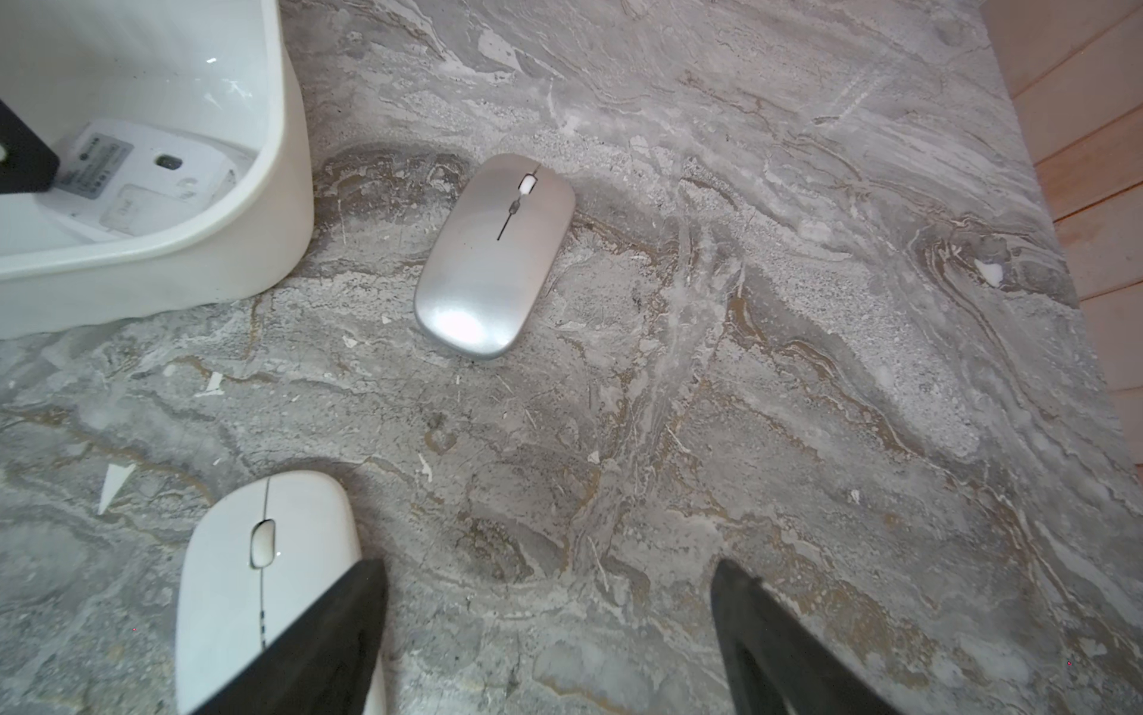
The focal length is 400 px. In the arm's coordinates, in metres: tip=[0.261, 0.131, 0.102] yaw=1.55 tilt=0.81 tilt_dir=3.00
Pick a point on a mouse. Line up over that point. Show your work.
Mouse: pixel (494, 251)
Where the gripper would land: (525, 543)
Gap right in the picture ≈ -0.021 m
Gap up in the picture ≈ 0.126 m
Picture right, in the arm's axes = (cos(yaw), sin(yaw)) = (cos(1.55), sin(1.55)) = (0.021, 1.000)
Picture up, in the arm's axes = (-sin(yaw), cos(yaw)) = (-1.000, 0.021)
Move = gap right × picture right + gap up × picture up = -0.021 × (0.021, 1.000) + 0.126 × (-1.000, 0.021) = (-0.126, -0.018) m
New position = tip + move = (0.261, 0.131) + (-0.126, -0.018) = (0.135, 0.113) m
Distance to move = √((-0.126)² + (-0.018)²) = 0.127 m
Lined up before the move (within 0.02 m)? 0.127 ≥ 0.02, so no
